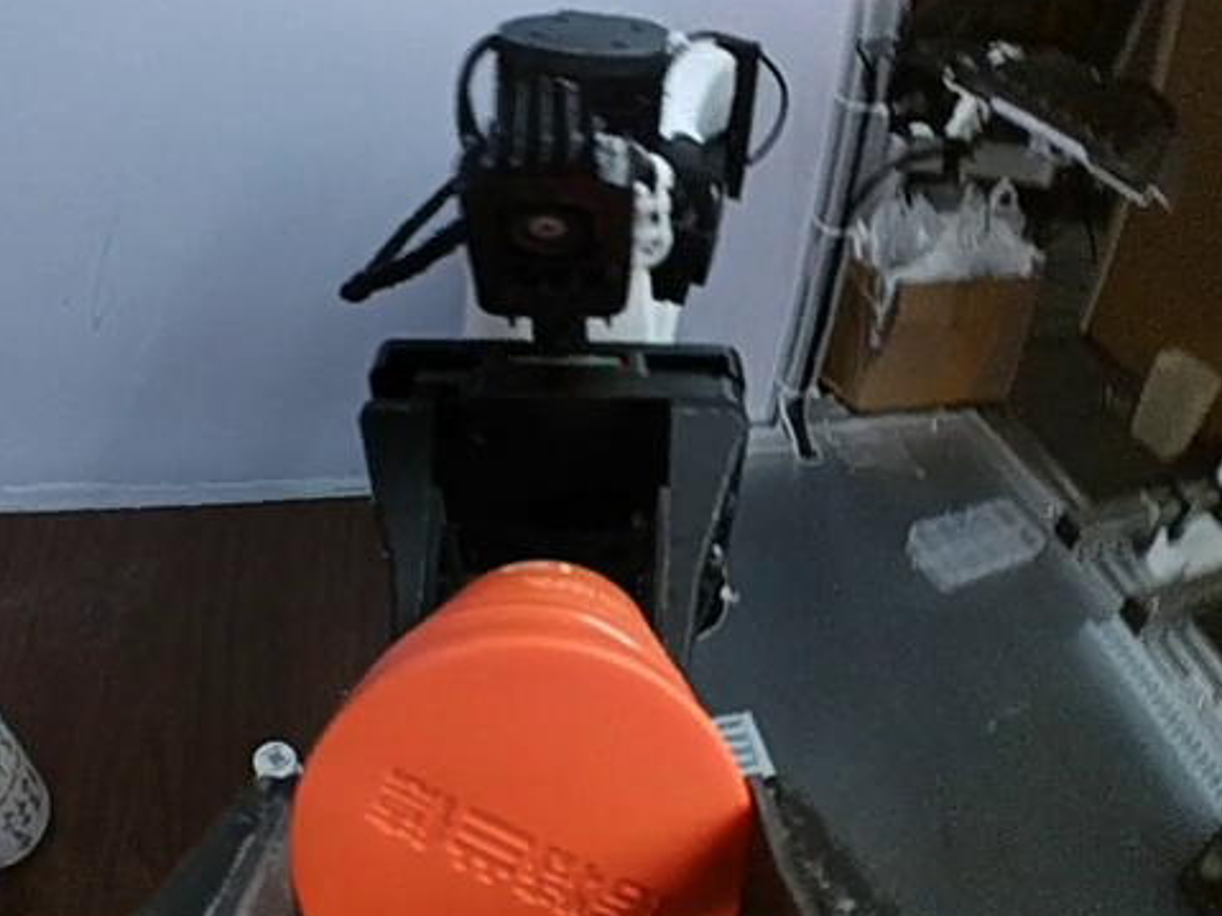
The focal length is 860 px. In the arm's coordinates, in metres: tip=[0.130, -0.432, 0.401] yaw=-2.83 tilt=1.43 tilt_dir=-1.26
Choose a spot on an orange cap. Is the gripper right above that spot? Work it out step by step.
Orange cap: at (524, 797)
Where the gripper would land: (520, 827)
Offset right in the picture ≈ 0.001 m
Offset up in the picture ≈ -0.003 m
Picture right, in the arm's axes = (cos(yaw), sin(yaw)) = (cos(-2.83), sin(-2.83)) = (-0.952, -0.307)
Picture up, in the arm's axes = (-sin(yaw), cos(yaw)) = (0.307, -0.952)
Move = offset right * picture right + offset up * picture up = 0.001 * (-0.952, -0.307) + (-0.003) * (0.307, -0.952) = (-0.002, 0.003) m
New position = tip + move = (0.130, -0.432) + (-0.002, 0.003) = (0.128, -0.429) m
Distance to move = sqrt((-0.002)^2 + 0.003^2) = 0.004 m
Lined up (within 0.02 m)? 0.004 < 0.02, so yes
